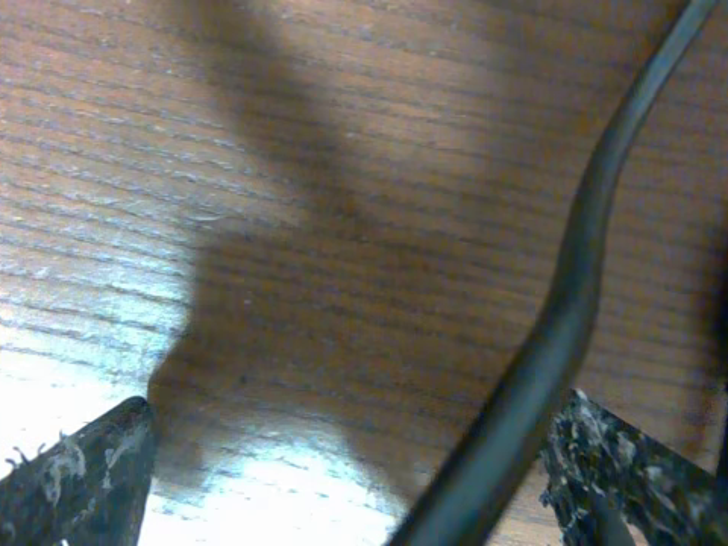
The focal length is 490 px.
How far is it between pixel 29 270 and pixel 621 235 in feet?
0.372

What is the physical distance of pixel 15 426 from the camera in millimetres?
94

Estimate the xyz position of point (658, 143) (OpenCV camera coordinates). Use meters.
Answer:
(0.055, -0.024, 0.094)

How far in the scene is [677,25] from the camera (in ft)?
0.300

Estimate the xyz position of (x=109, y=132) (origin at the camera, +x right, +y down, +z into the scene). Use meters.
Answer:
(-0.047, -0.026, 0.089)

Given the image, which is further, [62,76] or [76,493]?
[62,76]

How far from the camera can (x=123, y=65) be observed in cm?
8.8

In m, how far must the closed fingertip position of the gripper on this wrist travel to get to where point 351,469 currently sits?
0.006

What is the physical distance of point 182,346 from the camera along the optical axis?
0.308 ft

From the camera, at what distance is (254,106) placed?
0.294 ft

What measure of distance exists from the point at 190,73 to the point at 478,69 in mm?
53

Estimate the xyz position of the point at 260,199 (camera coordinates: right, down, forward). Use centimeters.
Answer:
(-2.0, -1.4, 9.2)

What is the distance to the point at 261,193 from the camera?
0.300ft

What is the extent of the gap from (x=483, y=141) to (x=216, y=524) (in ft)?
0.301

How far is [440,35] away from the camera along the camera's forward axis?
9.0 cm

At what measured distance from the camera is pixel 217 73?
89 mm

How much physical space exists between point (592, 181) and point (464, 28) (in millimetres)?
36

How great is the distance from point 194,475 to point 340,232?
5.7 cm

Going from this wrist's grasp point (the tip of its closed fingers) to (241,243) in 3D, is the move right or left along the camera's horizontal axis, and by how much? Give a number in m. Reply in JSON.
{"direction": "left", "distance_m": 0.018}

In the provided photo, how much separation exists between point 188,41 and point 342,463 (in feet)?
0.281

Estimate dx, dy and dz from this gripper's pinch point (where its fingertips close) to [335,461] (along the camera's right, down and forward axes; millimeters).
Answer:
(0, 3, 3)

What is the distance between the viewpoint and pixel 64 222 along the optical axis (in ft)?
0.296

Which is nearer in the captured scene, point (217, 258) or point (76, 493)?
point (76, 493)
